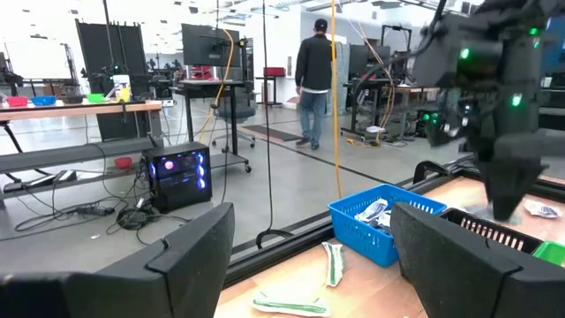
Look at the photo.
From where the picture was taken, the blue bin at 369,241 is about 37.2cm away.
From where the picture was taken, the slim green-and-white wrapper at 336,264 is about 36.9cm away.
Centering the tool tip on the blue bin at 369,241 calls for a sideways translation of 9.9cm to the right.
